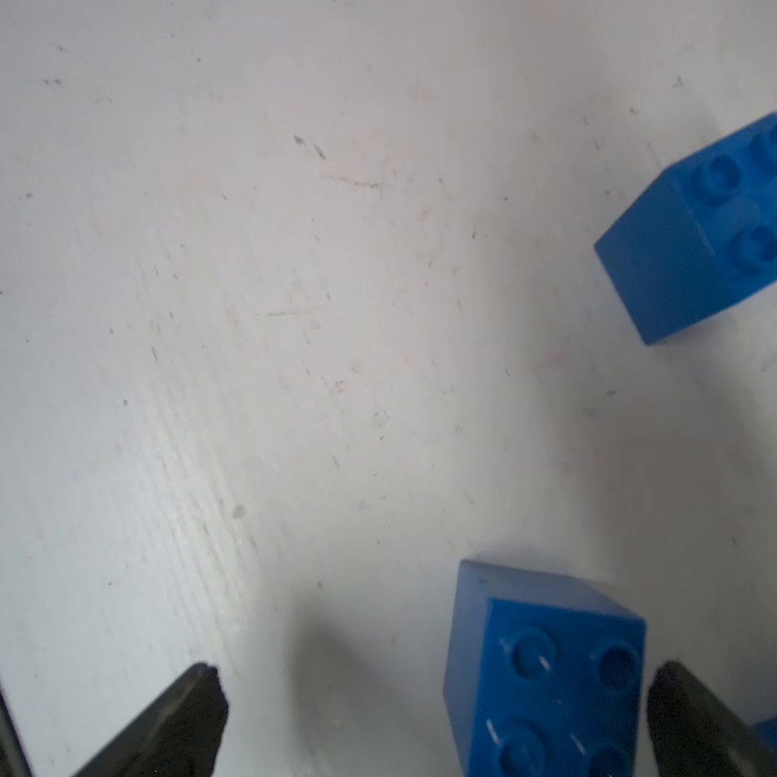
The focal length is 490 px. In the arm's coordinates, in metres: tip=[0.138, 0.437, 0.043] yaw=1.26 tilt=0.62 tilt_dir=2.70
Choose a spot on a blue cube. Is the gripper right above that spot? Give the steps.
Blue cube: pixel (547, 681)
Where the gripper would land: (429, 639)
Gap right in the image ≈ 0.019 m
Gap up in the image ≈ 0.003 m
Image right, in the arm's axes = (cos(yaw), sin(yaw)) = (cos(1.26), sin(1.26)) = (0.306, 0.952)
Image up, in the arm's axes = (-sin(yaw), cos(yaw)) = (-0.952, 0.306)
Move = gap right * image right + gap up * image up = 0.019 * (0.306, 0.952) + 0.003 * (-0.952, 0.306) = (0.003, 0.019) m
Target = tip + move = (0.138, 0.437) + (0.003, 0.019) = (0.141, 0.456) m
Distance to move = sqrt(0.003^2 + 0.019^2) = 0.019 m
Lined up (within 0.02 m)? 0.019 < 0.02, so yes
